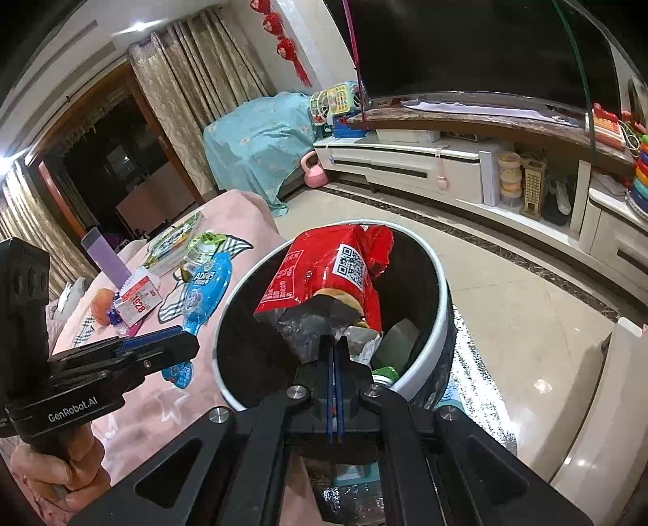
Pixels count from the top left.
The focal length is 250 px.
the bin at (x=439, y=283) distance from lens	15.4 cm
Euclidean the bin at (x=439, y=283)–the point at (x=415, y=272)	5.2 cm
sensor-to-point at (x=157, y=307) distance	35.5 cm
dist the red-white box at (x=137, y=297) to the red snack bag at (x=324, y=267)	39.5 cm
depth at the red snack bag at (x=324, y=267)	10.7 cm
farther object (the point at (x=401, y=421) | the blue packet at (x=205, y=287))	the blue packet at (x=205, y=287)
the blue packet at (x=205, y=287) to the point at (x=401, y=421) dist	14.5 cm
est. distance the point at (x=513, y=246) to the point at (x=157, y=307)	105.9 cm
